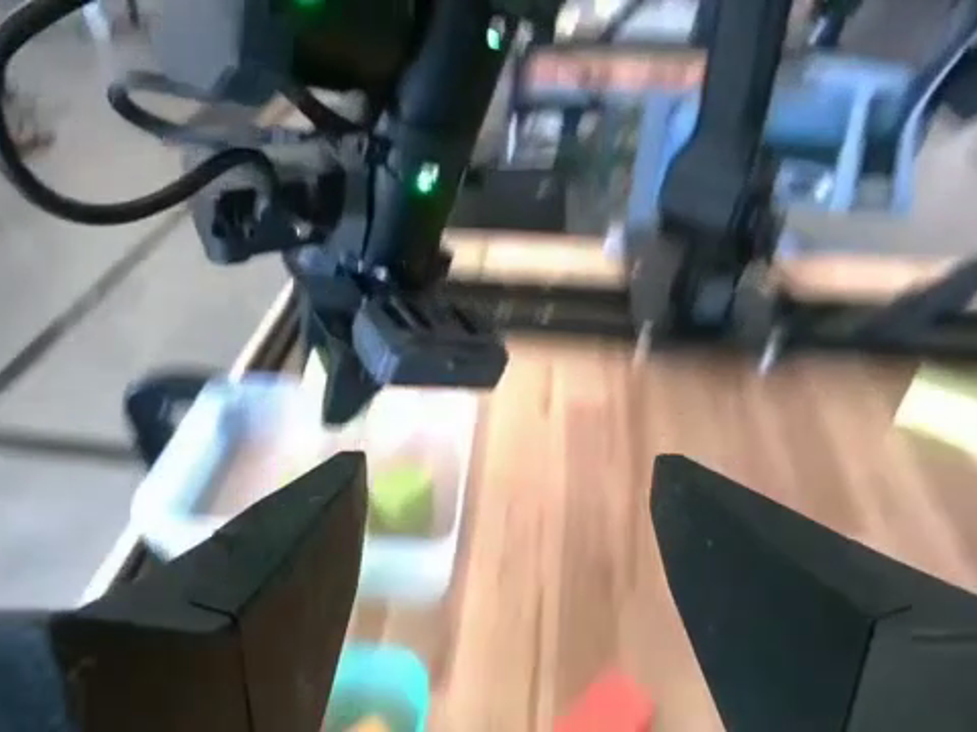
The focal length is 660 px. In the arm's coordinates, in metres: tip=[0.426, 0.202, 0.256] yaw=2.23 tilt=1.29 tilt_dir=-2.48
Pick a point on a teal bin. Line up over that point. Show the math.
Teal bin: pixel (381, 678)
Where the gripper would land: below the image
Error right in the image ≈ -0.057 m
Error up in the image ≈ 0.090 m
Image right, in the arm's axes = (cos(yaw), sin(yaw)) = (cos(2.23), sin(2.23)) = (-0.612, 0.790)
Image up, in the arm's axes = (-sin(yaw), cos(yaw)) = (-0.790, -0.612)
Move = error right · image right + error up · image up = -0.057 · (-0.612, 0.790) + 0.090 · (-0.790, -0.612) = (-0.036, -0.100) m
Goal = tip + move = (0.426, 0.202) + (-0.036, -0.100) = (0.390, 0.102) m
Distance to move = √((-0.036)² + (-0.100)²) = 0.106 m
Lined up to begin with (within 0.02 m)? 0.106 ≥ 0.02, so no
